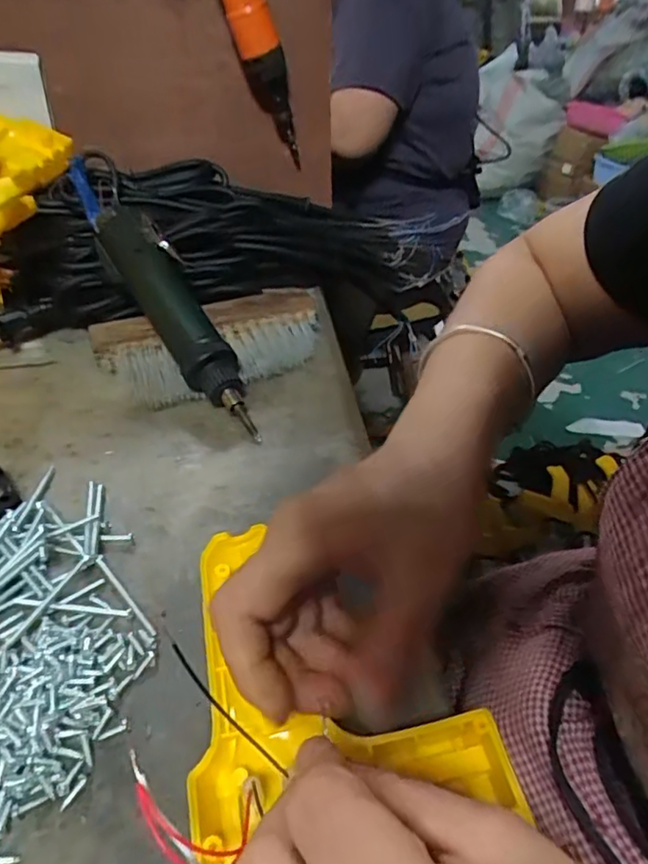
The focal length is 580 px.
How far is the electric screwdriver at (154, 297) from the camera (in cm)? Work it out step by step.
Opposite edges: (77, 156), (259, 441)
Real span across the view ≈ 27.7 cm
Apparent span = sqrt((259 - 77)^2 + (441 - 156)^2) = 338 px
Depth = focal length * real span / apparent span = 580 * 27.7 / 338 = 47.5 cm
